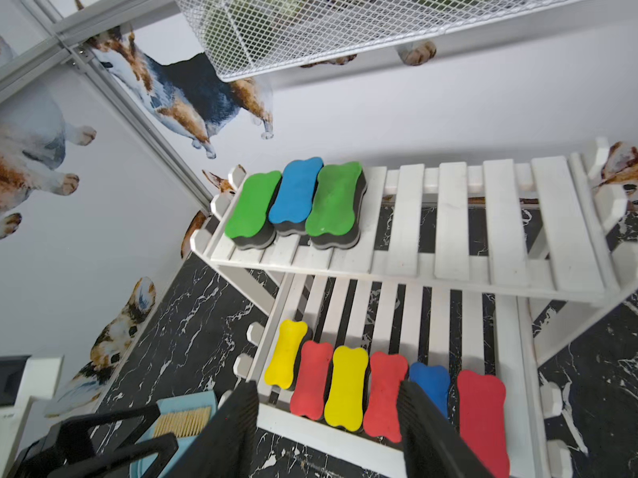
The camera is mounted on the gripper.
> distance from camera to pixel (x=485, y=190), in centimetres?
roughly 19.2 cm
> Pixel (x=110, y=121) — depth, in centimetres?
roughly 60.1 cm
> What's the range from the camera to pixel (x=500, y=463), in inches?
roughly 7.9 in
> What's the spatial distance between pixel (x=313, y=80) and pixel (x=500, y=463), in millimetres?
roughly 501 mm
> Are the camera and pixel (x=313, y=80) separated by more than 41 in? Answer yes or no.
no
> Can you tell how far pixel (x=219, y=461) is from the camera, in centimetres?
roughly 6.1 cm
